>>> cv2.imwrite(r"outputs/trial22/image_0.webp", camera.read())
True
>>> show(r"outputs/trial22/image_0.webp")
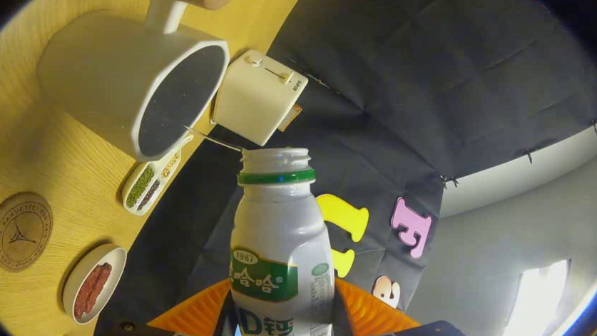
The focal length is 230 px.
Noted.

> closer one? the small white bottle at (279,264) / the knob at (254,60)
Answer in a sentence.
Out of the small white bottle at (279,264) and the knob at (254,60), closest to the camera is the small white bottle.
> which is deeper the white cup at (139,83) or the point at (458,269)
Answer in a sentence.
Depth comparison of the white cup at (139,83) and the point at (458,269): the farther is the point at (458,269).
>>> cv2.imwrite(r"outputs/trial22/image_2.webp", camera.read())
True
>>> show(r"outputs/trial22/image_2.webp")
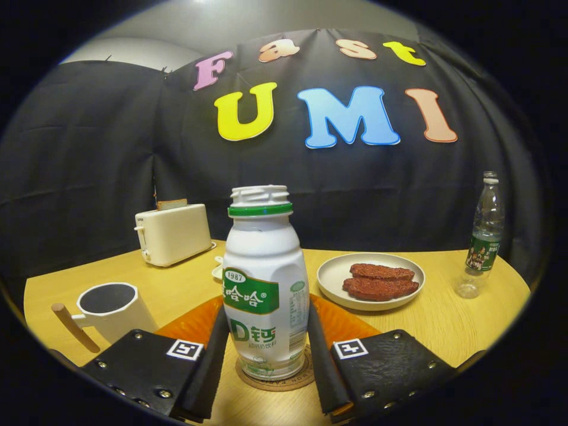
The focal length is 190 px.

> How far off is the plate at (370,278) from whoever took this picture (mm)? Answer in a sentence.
The distance between the camera and the plate at (370,278) comes out to 323 mm.
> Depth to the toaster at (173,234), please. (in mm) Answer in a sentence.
The distance between the lens and the toaster at (173,234) is 540 mm.
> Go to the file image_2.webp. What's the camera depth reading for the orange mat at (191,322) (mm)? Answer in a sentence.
The distance between the camera and the orange mat at (191,322) comes out to 90 mm.
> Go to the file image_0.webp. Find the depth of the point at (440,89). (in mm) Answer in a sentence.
The distance from the camera to the point at (440,89) is 1110 mm.
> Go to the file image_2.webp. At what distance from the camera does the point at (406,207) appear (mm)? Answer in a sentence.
The camera depth at the point at (406,207) is 623 mm.
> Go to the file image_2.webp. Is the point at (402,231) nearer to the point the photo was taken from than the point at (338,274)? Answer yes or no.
no
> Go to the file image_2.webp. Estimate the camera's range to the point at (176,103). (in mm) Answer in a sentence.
The distance from the camera to the point at (176,103) is 1060 mm.
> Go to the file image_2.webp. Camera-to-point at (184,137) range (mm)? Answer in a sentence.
In camera coordinates, the point at (184,137) has a depth of 1042 mm.
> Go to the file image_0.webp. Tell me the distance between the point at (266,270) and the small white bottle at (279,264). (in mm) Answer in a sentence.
A straight line from the point at (266,270) to the small white bottle at (279,264) would be 7 mm long.
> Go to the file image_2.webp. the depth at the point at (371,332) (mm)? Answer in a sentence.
The point at (371,332) appears at a camera distance of 80 mm.
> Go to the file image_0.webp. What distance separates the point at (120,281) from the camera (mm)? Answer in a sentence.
Along the camera's viewing axis, the point at (120,281) is 523 mm out.
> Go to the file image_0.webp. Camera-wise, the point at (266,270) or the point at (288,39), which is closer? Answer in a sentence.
Between the point at (266,270) and the point at (288,39), the one more in the foreground is the point at (266,270).
